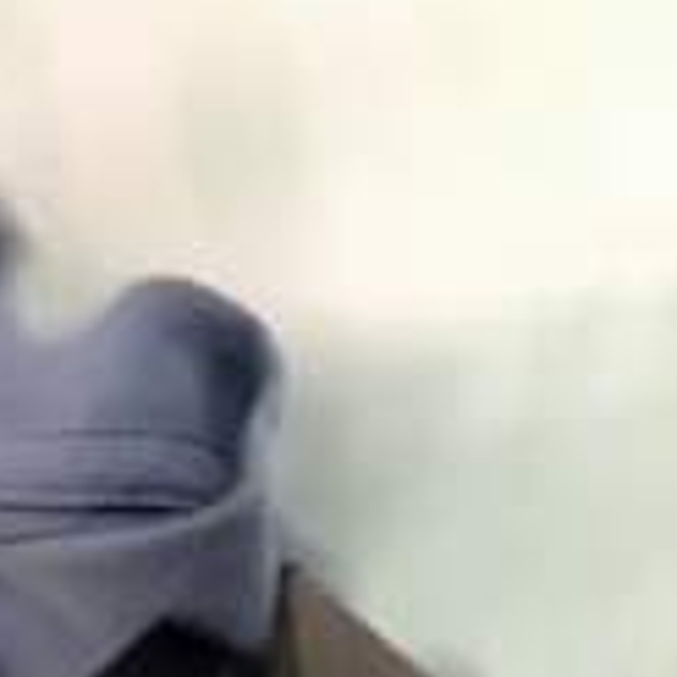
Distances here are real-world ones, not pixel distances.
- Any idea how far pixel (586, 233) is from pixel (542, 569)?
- 9.0 cm
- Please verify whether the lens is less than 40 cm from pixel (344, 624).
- yes
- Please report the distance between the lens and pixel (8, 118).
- 39.8 cm
